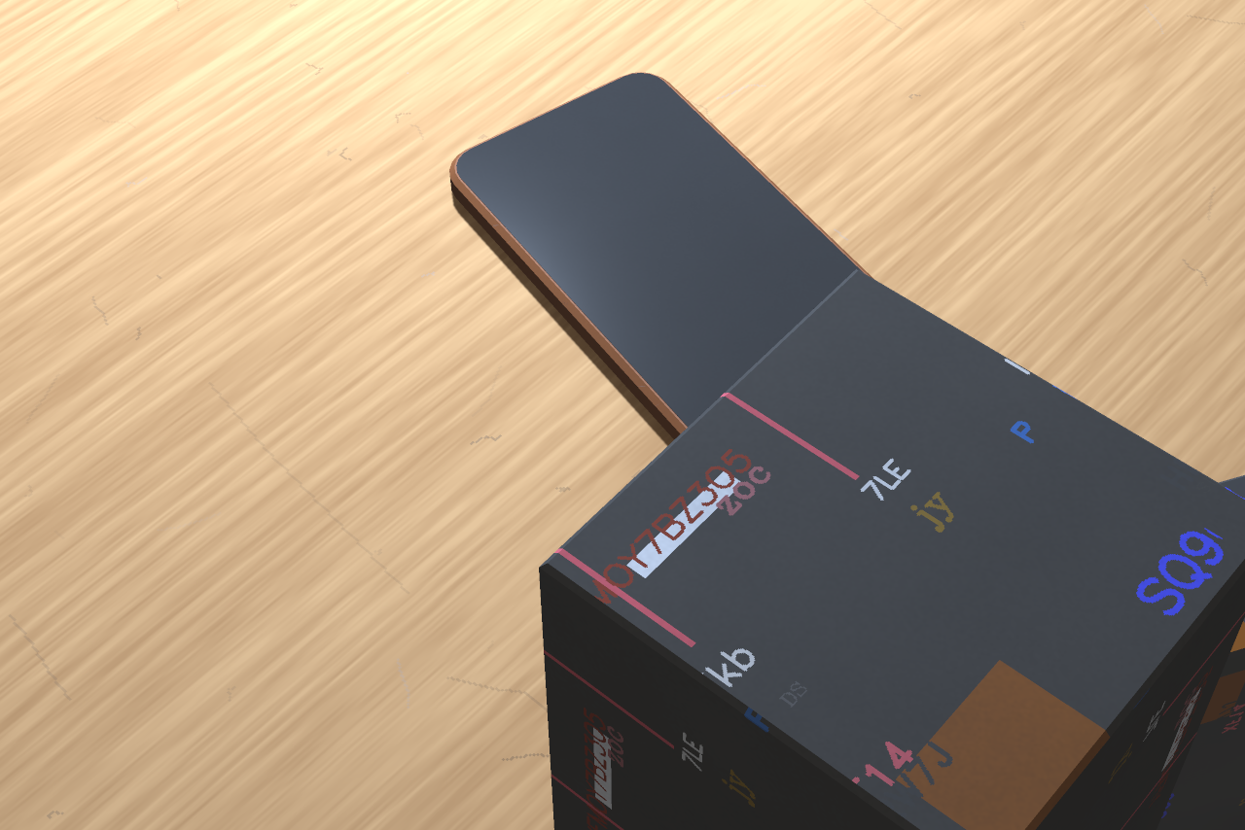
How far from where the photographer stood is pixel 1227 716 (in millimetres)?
394

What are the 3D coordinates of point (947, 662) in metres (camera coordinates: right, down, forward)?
(0.039, 0.030, 0.253)

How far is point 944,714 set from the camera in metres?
0.248

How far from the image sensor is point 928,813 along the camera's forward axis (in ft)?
0.788

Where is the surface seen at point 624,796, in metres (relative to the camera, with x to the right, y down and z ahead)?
(0.000, 0.053, 0.290)

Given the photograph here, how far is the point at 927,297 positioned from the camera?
55.7 cm

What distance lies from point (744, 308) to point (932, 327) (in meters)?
0.258

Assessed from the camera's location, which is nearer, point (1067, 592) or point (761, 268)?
point (1067, 592)

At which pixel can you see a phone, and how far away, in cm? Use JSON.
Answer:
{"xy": [652, 239], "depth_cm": 55.9}

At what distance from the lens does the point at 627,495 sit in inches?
10.59

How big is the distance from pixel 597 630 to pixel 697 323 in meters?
0.283

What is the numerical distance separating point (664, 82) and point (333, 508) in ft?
0.547

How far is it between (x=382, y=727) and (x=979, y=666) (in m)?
0.246

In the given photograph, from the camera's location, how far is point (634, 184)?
572 mm

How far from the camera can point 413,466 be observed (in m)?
0.522

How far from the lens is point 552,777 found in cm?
30.4

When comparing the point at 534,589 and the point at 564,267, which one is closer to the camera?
the point at 534,589

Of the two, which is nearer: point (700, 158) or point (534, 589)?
point (534, 589)
